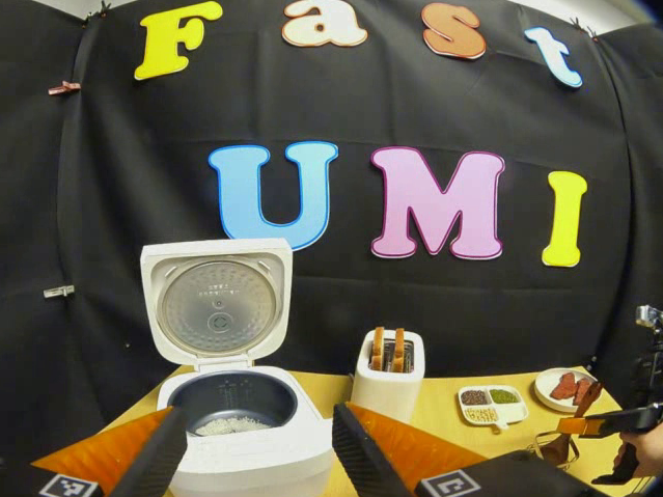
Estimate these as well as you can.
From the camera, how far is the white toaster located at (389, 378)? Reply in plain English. I'd say 549mm.
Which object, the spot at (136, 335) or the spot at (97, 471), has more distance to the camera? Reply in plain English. The spot at (136, 335) is further.
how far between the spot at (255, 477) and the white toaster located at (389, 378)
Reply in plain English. About 325mm apart.
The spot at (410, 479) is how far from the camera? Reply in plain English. About 77mm from the camera.
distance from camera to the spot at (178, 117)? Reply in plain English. Looks like 757mm.
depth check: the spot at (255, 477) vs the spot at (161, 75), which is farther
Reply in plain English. The spot at (161, 75) is further away.
